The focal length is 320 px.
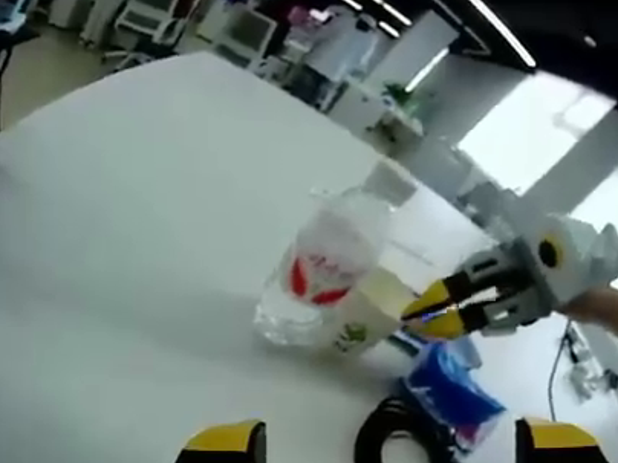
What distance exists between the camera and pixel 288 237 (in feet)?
1.34

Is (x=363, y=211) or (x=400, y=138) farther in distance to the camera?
(x=400, y=138)

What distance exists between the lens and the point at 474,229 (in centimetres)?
118.0

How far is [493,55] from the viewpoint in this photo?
4330 millimetres

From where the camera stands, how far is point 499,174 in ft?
10.82

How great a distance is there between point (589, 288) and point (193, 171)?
0.45 meters

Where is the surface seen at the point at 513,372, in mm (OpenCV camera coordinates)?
(378, 258, 478)

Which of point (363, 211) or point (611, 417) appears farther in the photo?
point (611, 417)

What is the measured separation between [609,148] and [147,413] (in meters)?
3.66

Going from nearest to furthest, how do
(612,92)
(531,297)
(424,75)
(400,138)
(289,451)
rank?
(289,451), (531,297), (612,92), (400,138), (424,75)

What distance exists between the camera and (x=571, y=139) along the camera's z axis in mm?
2553

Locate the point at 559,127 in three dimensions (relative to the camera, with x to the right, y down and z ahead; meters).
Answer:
(2.702, -1.348, 2.759)

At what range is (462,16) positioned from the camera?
405.6 cm

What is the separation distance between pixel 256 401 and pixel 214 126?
46.1 cm

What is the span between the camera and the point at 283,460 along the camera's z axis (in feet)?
0.62

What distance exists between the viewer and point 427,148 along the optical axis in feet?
6.78

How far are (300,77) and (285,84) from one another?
0.913ft
